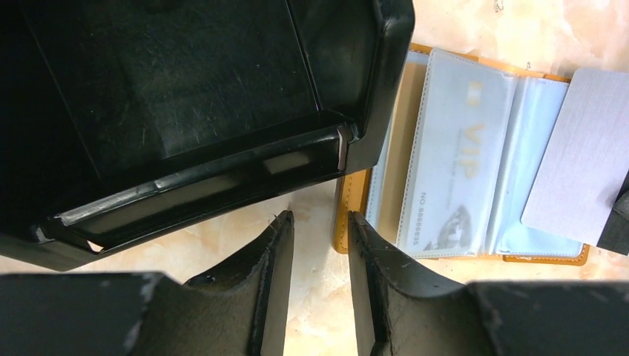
Along the approach vector, what's the offset from the TCP to the pale VIP card located at (x=460, y=156)?

1 inch

aim check on the pale VIP card located at (x=460, y=156), tolerance 2 inches
Reply YES or NO.

NO

Along the gripper's pointing direction, would the silver credit card located at (x=586, y=148) lie beyond a 0.9 inches advance? Reply YES or NO.

YES

Question for the scene: gripper goes 0.8 inches ahead in its facing direction — is the black box located at (x=185, y=89) still beyond it? Reply YES or NO.

YES

